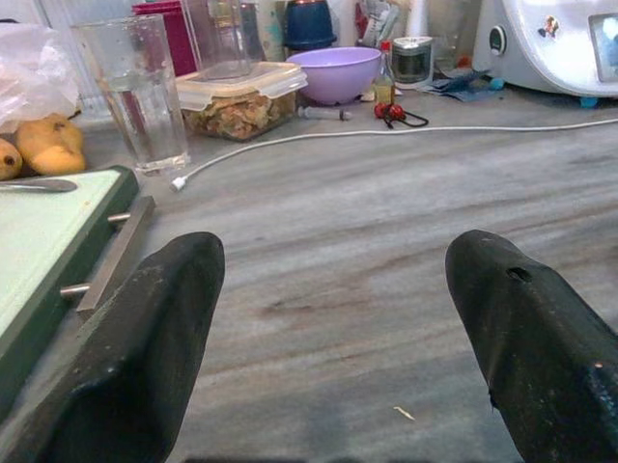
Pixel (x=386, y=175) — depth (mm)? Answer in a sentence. Pixel (x=386, y=175) sits 351 mm from the camera.
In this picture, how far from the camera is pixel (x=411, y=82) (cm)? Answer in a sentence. Pixel (x=411, y=82) lies at roughly 59.0 cm from the camera.
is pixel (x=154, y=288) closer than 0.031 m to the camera nope
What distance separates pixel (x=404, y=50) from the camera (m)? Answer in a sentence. The camera is separated from pixel (x=404, y=50) by 0.573 m.
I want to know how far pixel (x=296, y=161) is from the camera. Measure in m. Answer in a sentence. Along the camera's viewing axis, pixel (x=296, y=161) is 0.397 m out.
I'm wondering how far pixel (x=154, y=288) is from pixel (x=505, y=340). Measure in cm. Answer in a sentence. The vector from pixel (x=505, y=340) to pixel (x=154, y=288) has a length of 6.5 cm.
